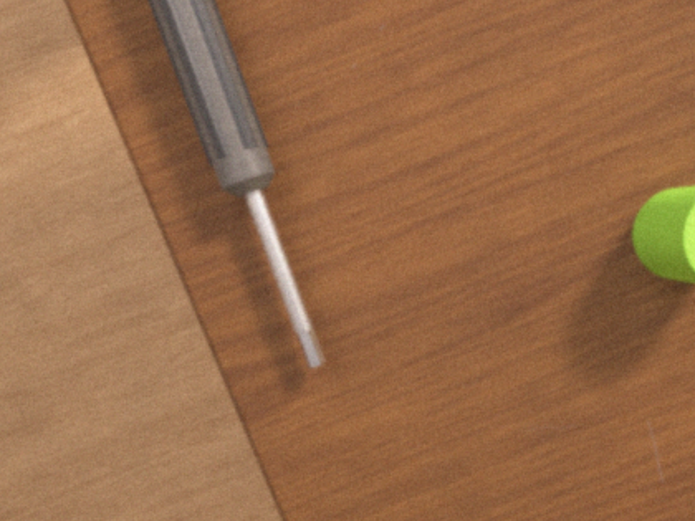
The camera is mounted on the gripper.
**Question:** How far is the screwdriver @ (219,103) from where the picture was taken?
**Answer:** 155 millimeters

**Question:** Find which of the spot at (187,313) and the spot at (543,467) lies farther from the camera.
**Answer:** the spot at (187,313)

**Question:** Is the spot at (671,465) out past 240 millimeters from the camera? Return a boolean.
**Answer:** false

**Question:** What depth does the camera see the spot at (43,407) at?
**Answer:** 833 millimeters

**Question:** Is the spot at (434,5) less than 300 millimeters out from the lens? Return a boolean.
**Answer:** true

